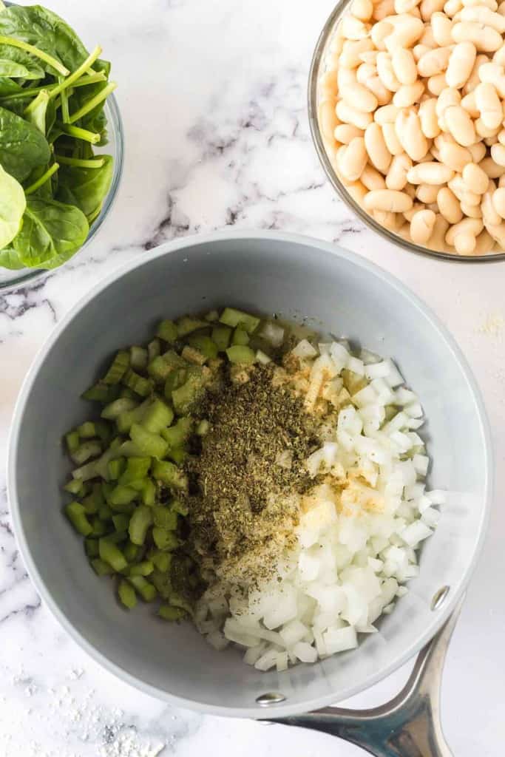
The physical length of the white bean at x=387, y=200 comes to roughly 1.8 cm.
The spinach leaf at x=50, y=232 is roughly 2.7 cm across.
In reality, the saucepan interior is 17.4 cm wide.
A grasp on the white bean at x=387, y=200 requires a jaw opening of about 0.8 cm.
